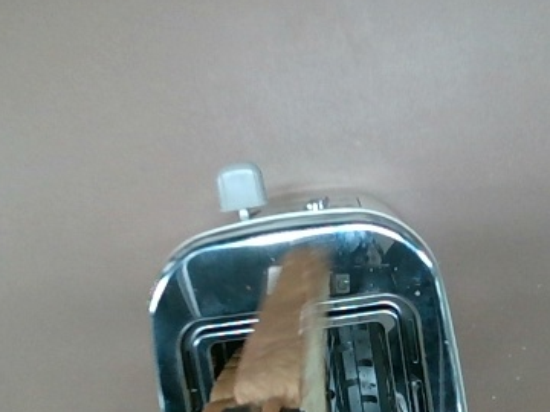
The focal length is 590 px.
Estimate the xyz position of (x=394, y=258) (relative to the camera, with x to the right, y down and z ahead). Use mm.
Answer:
(58, 26, 284)

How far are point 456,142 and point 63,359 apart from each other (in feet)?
1.200

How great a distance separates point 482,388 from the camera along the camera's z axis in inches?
18.23

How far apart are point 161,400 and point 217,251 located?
0.084 m

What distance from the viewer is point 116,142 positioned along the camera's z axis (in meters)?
0.480

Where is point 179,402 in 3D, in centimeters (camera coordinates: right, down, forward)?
(-4.8, 10.0, 30.0)

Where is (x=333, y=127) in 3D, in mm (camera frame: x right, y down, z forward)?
(46, -61, 461)

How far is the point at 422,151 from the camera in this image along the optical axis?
0.455 metres

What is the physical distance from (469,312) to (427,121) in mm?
154

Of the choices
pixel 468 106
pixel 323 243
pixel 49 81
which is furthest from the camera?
pixel 49 81

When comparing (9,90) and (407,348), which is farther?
(9,90)

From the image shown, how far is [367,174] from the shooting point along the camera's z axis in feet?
1.510

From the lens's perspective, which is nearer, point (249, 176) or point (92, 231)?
point (249, 176)

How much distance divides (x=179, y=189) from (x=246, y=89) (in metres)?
0.096

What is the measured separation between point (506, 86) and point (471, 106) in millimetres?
30

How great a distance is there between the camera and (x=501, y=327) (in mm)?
458

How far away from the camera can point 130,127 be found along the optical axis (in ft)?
1.568

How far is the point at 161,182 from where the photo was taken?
1.570 feet

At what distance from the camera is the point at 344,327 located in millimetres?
293

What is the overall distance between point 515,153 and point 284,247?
0.247 m

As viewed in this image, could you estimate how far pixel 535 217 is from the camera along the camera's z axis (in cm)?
44.9

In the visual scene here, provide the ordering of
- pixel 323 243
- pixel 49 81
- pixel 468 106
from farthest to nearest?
1. pixel 49 81
2. pixel 468 106
3. pixel 323 243

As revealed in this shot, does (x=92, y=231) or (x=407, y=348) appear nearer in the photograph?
(x=407, y=348)
